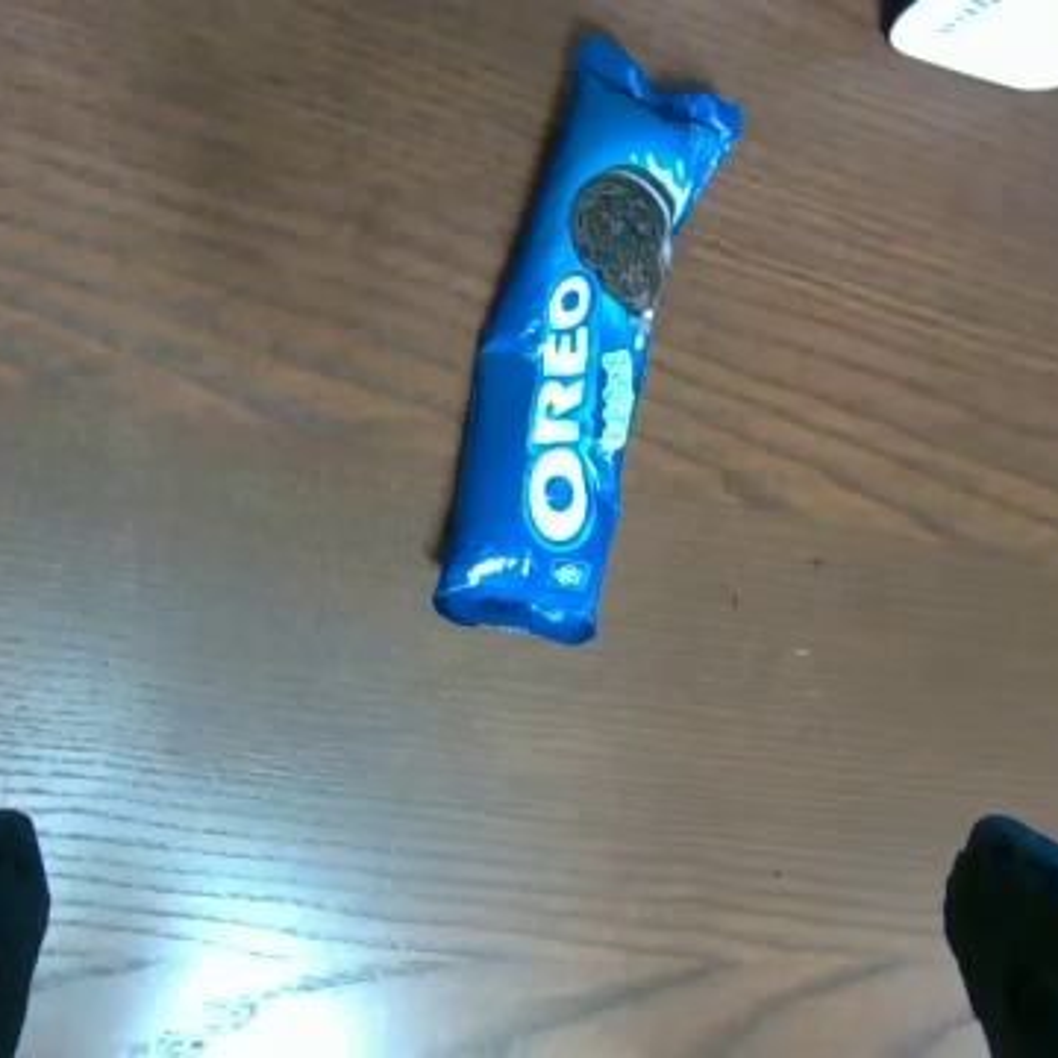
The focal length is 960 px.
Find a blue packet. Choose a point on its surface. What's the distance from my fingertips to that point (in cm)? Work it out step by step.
Where the fingertips would meet: pixel (484, 870), depth ≈ 9.5 cm
Blue packet: pixel (645, 145), depth ≈ 31.0 cm
Ahead = object depth - fingertip depth = 31.0 - 9.5 = 21.5 cm
Right of the fingertips ≈ 5.0 cm
Down from the fingertips ≈ -16.0 cm
Total distance = √(ahead² + right² + down²) = √(21.5² + 5.0² + (-16.0)²) = 27.3 cm
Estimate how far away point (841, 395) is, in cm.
37.3
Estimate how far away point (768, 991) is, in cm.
38.7
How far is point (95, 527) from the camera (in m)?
0.301
